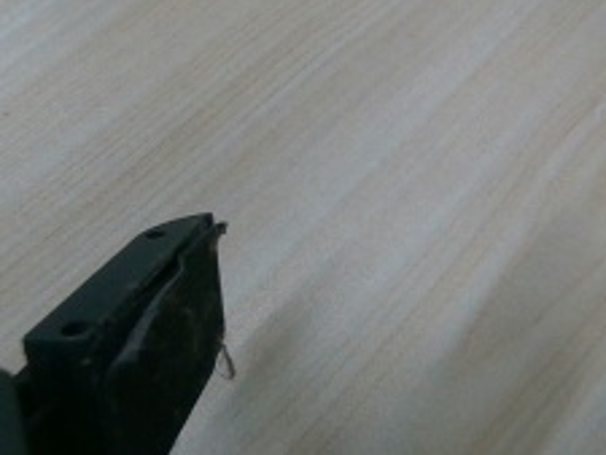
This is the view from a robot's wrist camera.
Is the point at [165, 117] nearer the camera than the point at [545, 284], or is it the reverse?
Answer: The point at [545, 284]
Assess if the point at [534, 321] is at a larger distance from the camera than the point at [585, 36].
Answer: No
Check whether the distance from the camera to the point at [478, 44] is below 36 centimetres.
Answer: Yes
How far is the point at [165, 117] located from the point at [585, 36]?
Answer: About 11 centimetres
please estimate depth for the point at [583, 394]
Answer: About 11 centimetres
